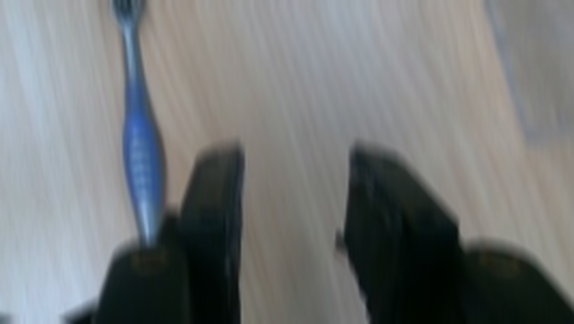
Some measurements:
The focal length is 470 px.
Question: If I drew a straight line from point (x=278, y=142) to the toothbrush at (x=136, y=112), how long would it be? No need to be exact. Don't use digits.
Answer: two inches

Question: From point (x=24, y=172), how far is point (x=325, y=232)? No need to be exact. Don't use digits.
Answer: five inches

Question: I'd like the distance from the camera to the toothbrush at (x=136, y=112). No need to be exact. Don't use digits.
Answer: seven inches

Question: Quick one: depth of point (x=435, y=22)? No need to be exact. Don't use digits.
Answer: nine inches

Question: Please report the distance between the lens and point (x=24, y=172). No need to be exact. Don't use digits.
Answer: seven inches

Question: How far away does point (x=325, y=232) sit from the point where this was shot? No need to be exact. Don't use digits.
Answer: eight inches

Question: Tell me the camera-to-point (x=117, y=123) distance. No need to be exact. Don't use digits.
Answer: seven inches

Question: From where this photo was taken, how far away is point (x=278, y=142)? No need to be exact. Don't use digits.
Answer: eight inches

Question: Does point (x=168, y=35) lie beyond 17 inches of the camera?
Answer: no

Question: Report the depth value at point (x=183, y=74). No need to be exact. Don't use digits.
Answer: eight inches

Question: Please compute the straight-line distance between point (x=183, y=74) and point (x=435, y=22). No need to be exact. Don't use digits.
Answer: five inches

